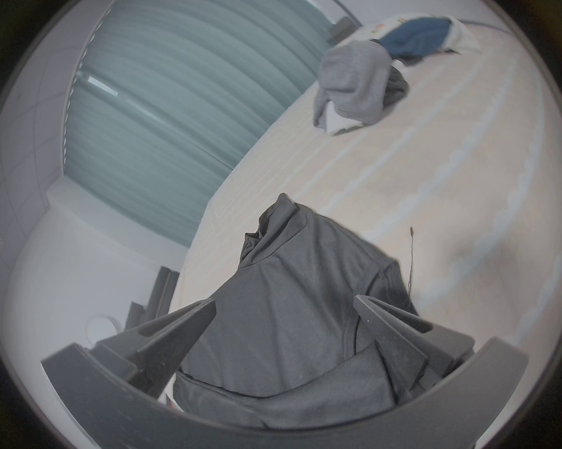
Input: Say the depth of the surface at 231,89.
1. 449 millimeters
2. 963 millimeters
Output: 2
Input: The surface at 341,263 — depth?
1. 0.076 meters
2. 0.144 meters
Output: 2
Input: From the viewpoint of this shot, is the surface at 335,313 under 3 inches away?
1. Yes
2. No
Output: 2
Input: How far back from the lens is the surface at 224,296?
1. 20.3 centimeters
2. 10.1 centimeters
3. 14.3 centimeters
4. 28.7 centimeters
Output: 4
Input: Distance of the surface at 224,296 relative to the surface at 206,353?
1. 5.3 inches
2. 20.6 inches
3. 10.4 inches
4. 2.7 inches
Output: 1
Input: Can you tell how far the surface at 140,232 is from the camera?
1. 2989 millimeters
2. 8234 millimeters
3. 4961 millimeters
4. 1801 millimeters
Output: 4
